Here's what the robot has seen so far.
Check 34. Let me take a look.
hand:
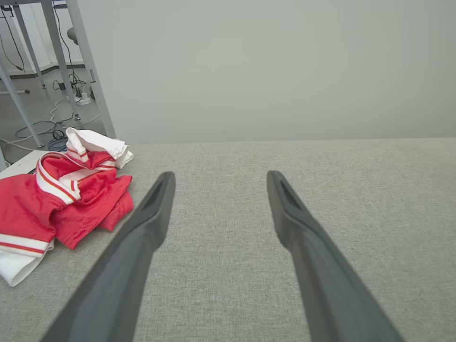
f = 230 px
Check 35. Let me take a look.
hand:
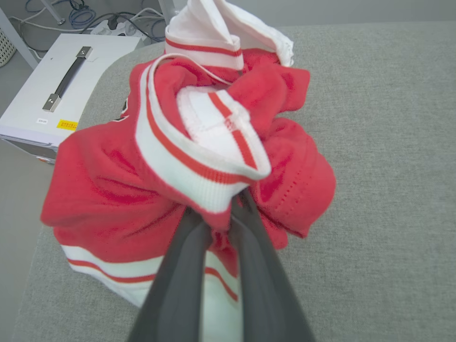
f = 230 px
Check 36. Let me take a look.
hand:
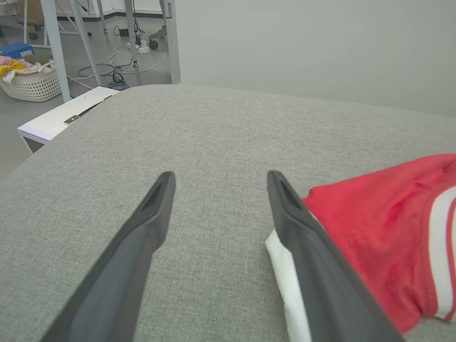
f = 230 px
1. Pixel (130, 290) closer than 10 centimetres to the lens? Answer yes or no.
Yes.
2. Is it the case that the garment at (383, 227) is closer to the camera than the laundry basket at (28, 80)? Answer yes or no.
Yes.
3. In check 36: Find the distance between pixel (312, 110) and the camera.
36.3 centimetres.
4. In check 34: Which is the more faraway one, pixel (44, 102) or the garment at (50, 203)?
Pixel (44, 102).
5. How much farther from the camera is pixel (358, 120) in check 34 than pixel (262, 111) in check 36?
33.9 centimetres.
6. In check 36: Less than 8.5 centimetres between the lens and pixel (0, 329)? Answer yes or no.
No.
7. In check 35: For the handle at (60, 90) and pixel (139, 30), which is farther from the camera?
Pixel (139, 30).
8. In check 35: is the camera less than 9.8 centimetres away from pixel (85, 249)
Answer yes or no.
No.
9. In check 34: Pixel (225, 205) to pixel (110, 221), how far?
14.2 centimetres.
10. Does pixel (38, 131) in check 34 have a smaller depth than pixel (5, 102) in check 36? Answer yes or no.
No.
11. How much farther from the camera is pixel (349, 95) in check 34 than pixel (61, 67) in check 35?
11.3 centimetres.
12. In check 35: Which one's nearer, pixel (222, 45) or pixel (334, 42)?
Pixel (222, 45).
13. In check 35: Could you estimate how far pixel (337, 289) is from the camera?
14.8 centimetres.
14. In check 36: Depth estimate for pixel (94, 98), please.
76.4 centimetres.
